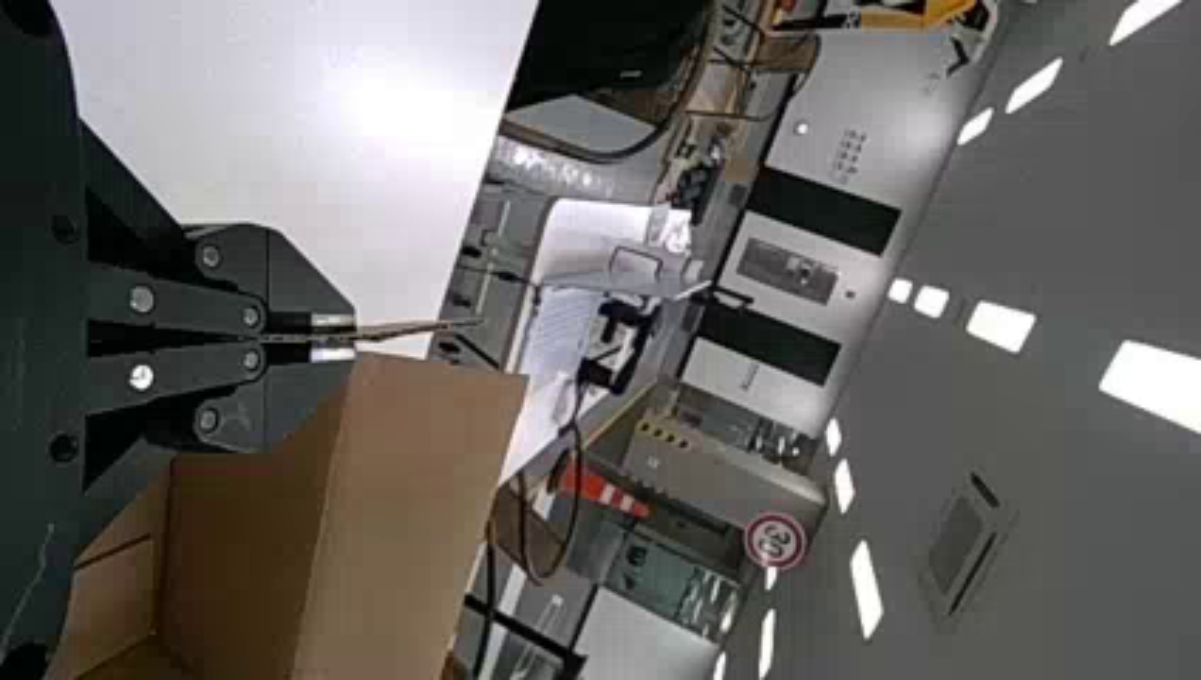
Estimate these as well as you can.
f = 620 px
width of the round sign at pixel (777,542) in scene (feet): 1.5
